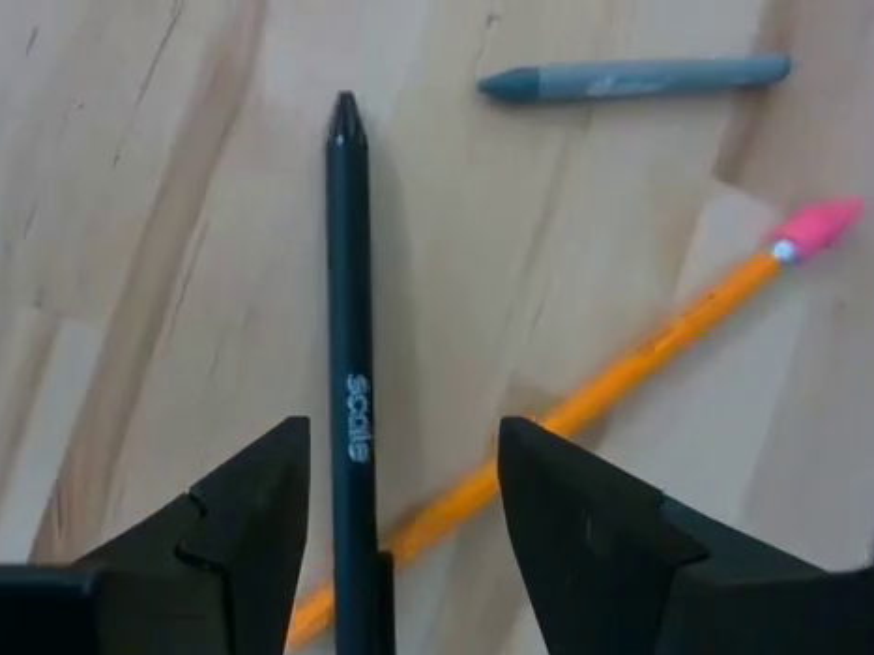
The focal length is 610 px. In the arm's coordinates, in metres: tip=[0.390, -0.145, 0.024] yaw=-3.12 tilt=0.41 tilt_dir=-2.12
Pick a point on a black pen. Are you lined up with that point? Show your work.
Black pen: pixel (352, 356)
Going straight down, the gripper lands at: (376, 425)
Error right in the picture ~ -0.006 m
Error up in the picture ~ 0.016 m
Picture right, in the arm's axes = (cos(yaw), sin(yaw)) = (cos(-3.12), sin(-3.12)) = (-1.000, -0.022)
Picture up, in the arm's axes = (-sin(yaw), cos(yaw)) = (0.022, -1.000)
Move = error right * picture right + error up * picture up = -0.006 * (-1.000, -0.022) + 0.016 * (0.022, -1.000) = (0.006, -0.016) m
Target = tip + move = (0.390, -0.145) + (0.006, -0.016) = (0.396, -0.161) m
Distance to move = sqrt(0.006**2 + (-0.016)**2) = 0.017 m
Lined up (within 0.02 m)? 0.017 < 0.02, so yes
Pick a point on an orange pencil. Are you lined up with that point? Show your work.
Orange pencil: pixel (639, 352)
Going straight down, the gripper lands at: (376, 425)
Error right in the picture ~ 0.072 m
Error up in the picture ~ 0.015 m
Picture right, in the arm's axes = (cos(yaw), sin(yaw)) = (cos(-3.12), sin(-3.12)) = (-1.000, -0.022)
Picture up, in the arm's axes = (-sin(yaw), cos(yaw)) = (0.022, -1.000)
Move = error right * picture right + error up * picture up = 0.072 * (-1.000, -0.022) + 0.015 * (0.022, -1.000) = (-0.072, -0.017) m
Target = tip + move = (0.390, -0.145) + (-0.072, -0.017) = (0.318, -0.162) m
Distance to move = sqrt((-0.072)**2 + (-0.017)**2) = 0.074 m
Lined up (within 0.02 m)? 0.074 >= 0.02, so no
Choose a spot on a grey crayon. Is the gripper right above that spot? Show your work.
Grey crayon: pixel (633, 79)
Going straight down, the gripper lands at: (376, 425)
Error right in the picture ~ 0.069 m
Error up in the picture ~ 0.086 m
Picture right, in the arm's axes = (cos(yaw), sin(yaw)) = (cos(-3.12), sin(-3.12)) = (-1.000, -0.022)
Picture up, in the arm's axes = (-sin(yaw), cos(yaw)) = (0.022, -1.000)
Move = error right * picture right + error up * picture up = 0.069 * (-1.000, -0.022) + 0.086 * (0.022, -1.000) = (-0.067, -0.088) m
Target = tip + move = (0.390, -0.145) + (-0.067, -0.088) = (0.323, -0.233) m
Distance to move = sqrt((-0.067)**2 + (-0.088)**2) = 0.111 m
Lined up (within 0.02 m)? 0.111 >= 0.02, so no
